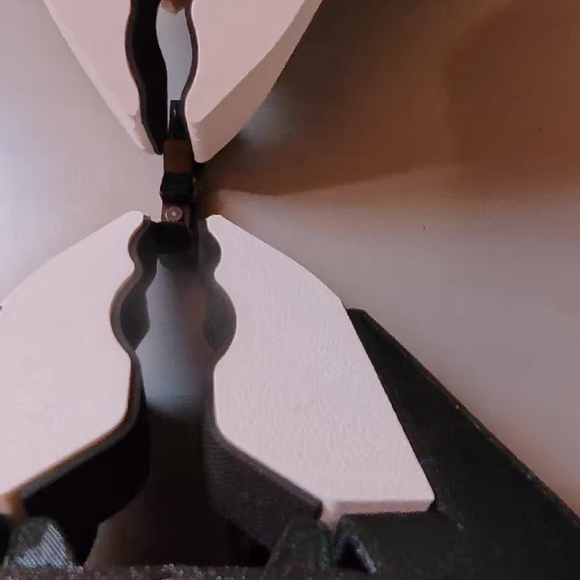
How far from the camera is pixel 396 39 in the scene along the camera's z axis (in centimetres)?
16.3

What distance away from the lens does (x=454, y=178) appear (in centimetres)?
15.5

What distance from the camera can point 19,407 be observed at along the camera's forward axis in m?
0.069

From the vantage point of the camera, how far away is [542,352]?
0.147 m

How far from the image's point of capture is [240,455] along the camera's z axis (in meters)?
0.070

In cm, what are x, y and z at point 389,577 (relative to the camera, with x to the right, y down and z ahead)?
(1.0, 3.1, 6.1)

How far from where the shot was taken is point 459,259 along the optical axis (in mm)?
150

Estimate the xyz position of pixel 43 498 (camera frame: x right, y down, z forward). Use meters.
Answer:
(-0.031, 0.026, 0.060)

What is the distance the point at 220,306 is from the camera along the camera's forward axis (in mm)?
97

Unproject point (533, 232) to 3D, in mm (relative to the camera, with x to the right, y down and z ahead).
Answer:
(62, -16, 153)

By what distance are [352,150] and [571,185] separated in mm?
58

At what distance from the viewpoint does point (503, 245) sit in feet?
0.499

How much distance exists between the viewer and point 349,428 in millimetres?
77
